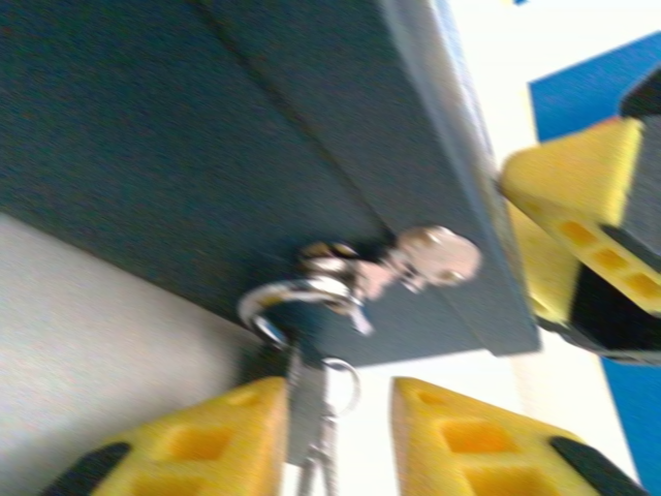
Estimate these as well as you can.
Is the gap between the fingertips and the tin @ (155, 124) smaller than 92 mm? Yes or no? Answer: yes
